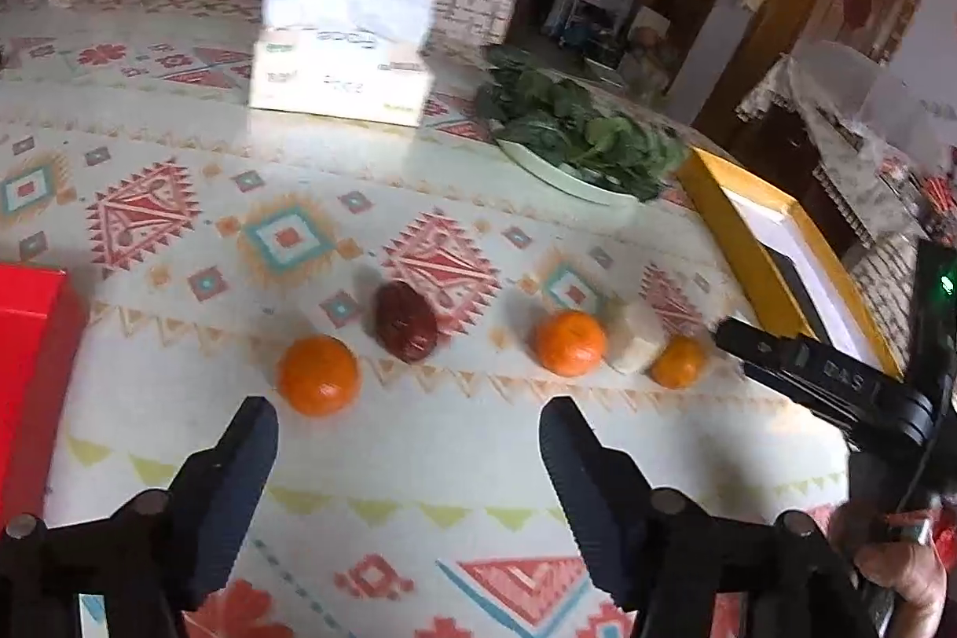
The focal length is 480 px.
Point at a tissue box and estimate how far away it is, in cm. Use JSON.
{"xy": [357, 75], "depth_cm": 33.4}
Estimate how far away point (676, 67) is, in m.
2.63
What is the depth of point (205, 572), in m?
0.07
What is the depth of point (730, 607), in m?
0.17
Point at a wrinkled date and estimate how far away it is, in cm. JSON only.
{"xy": [405, 317], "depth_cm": 22.0}
